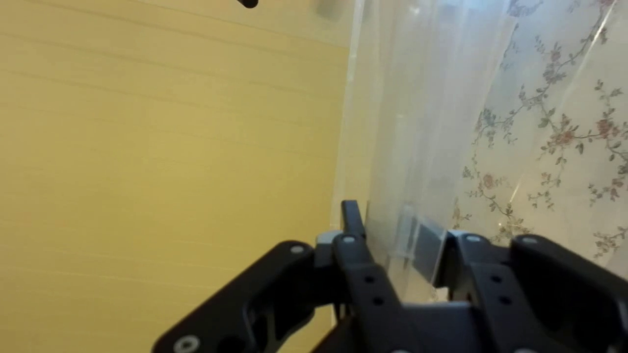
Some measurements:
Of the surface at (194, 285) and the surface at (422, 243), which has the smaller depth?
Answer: The surface at (422, 243) sits closer.
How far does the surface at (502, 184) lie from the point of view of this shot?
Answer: Looks like 24.0 inches.
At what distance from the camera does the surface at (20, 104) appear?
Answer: About 31.9 inches from the camera.
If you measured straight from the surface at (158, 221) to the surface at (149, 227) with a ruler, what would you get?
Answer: ~1.2 inches
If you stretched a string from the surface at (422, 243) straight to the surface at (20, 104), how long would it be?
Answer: 39.2 inches or so.
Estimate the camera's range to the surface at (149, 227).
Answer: Close to 38.6 inches.
